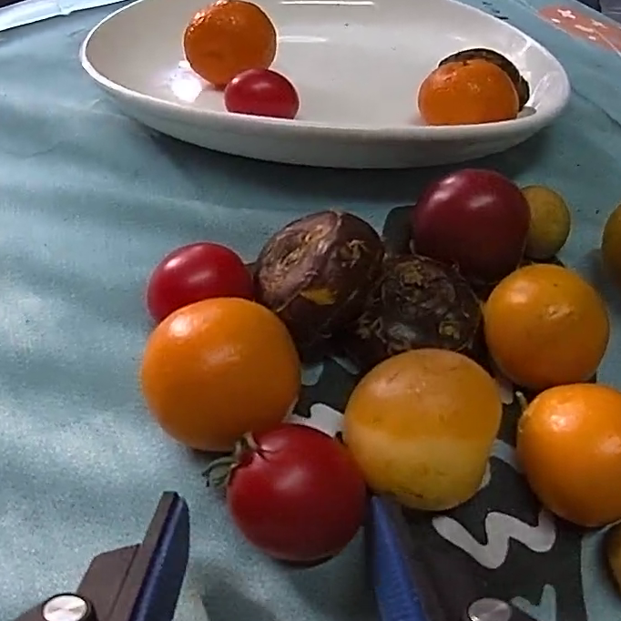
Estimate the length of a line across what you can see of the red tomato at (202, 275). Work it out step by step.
Real span ≈ 2.9 cm
Edge pixels: (146, 290), (245, 265)
Apparent span = √((245 - 146)² + (290 - 265)²) = 102 px
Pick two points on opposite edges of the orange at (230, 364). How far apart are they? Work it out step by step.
Real span ≈ 3.7 cm
Edge pixels: (149, 408), (288, 334)
Apparent span = √((288 - 149)² + (408 - 334)²) = 157 px
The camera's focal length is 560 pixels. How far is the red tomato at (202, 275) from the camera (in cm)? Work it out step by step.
Distance from the camera = focal length × real span / apparent span = 560 × 2.9 / 102 = 15.9 cm
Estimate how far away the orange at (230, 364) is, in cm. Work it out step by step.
Distance from the camera = focal length × real span / apparent span = 560 × 3.7 / 157 = 13.2 cm
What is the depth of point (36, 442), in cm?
14.3
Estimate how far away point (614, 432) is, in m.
0.115
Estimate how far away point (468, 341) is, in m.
0.149
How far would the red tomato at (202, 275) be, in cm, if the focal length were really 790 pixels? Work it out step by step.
Distance from the camera = focal length × real span / apparent span = 790 × 2.9 / 102 = 22.5 cm
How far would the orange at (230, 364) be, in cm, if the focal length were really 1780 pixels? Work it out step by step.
Distance from the camera = focal length × real span / apparent span = 1780 × 3.7 / 157 = 41.9 cm
